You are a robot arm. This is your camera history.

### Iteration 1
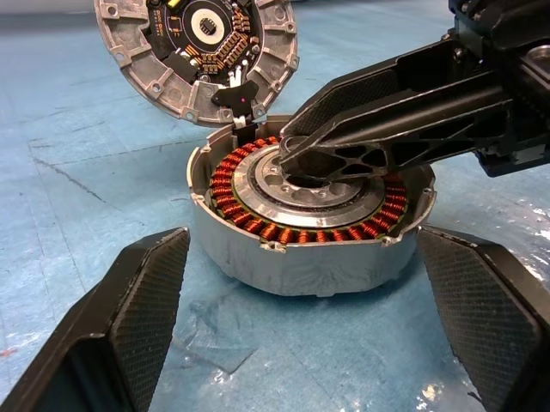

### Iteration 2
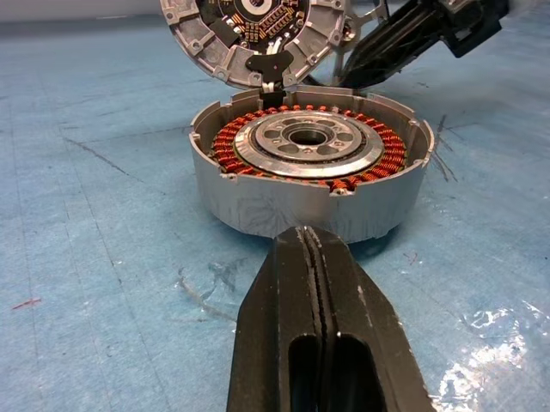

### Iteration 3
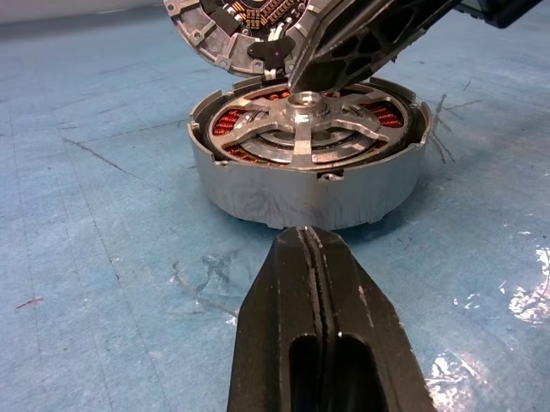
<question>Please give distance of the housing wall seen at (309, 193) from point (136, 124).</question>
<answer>About 0.156 metres.</answer>
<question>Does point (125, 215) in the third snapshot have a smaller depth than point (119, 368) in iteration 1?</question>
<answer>No.</answer>
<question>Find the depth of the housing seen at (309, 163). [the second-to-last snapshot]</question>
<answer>About 0.130 metres.</answer>
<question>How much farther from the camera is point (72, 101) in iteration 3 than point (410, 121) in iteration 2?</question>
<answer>0.102 metres.</answer>
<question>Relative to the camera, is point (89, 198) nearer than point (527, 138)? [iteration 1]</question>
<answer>No.</answer>
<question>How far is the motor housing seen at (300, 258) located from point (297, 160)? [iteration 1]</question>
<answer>About 0.042 metres.</answer>
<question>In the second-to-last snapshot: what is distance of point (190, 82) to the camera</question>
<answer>About 0.285 metres.</answer>
